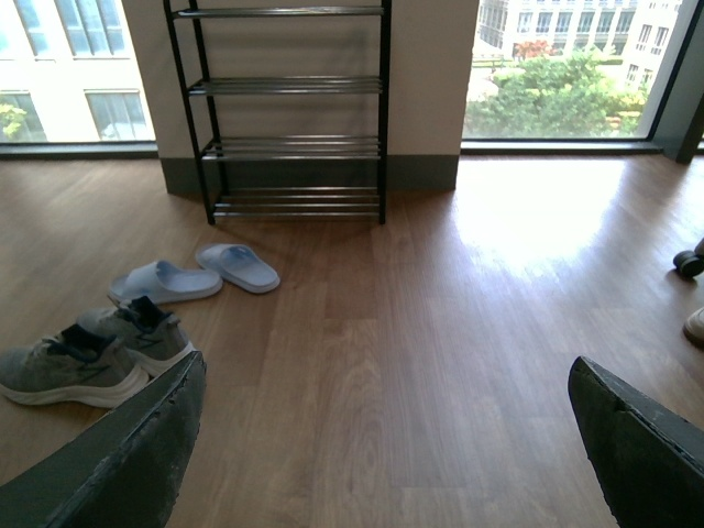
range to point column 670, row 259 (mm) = 1083
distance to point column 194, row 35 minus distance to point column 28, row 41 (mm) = -432
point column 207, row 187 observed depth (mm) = 1287
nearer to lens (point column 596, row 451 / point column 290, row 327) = point column 596, row 451
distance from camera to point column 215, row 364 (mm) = 788
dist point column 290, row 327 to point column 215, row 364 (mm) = 161
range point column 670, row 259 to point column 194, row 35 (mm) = 1360
